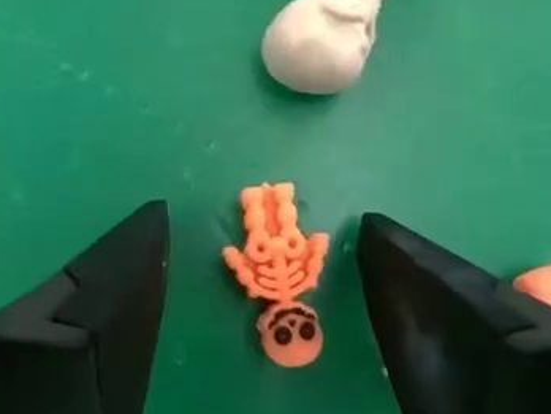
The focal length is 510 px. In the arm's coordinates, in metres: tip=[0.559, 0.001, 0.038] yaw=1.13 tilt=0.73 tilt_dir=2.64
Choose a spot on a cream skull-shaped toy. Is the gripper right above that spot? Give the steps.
Cream skull-shaped toy: pixel (320, 34)
Where the gripper would land: (260, 234)
Offset right in the picture ≈ 0.011 m
Offset up in the picture ≈ 0.040 m
Picture right, in the arm's axes = (cos(yaw), sin(yaw)) = (cos(1.13), sin(1.13)) = (0.427, 0.904)
Picture up, in the arm's axes = (-sin(yaw), cos(yaw)) = (-0.904, 0.427)
Move = offset right * picture right + offset up * picture up = 0.011 * (0.427, 0.904) + 0.040 * (-0.904, 0.427) = (-0.031, 0.027) m
Goal = tip + move = (0.559, 0.001) + (-0.031, 0.027) = (0.528, 0.028) m
Distance to move = sqrt((-0.031)^2 + 0.027^2) = 0.041 m
Lined up (within 0.02 m)? 0.041 >= 0.02, so no
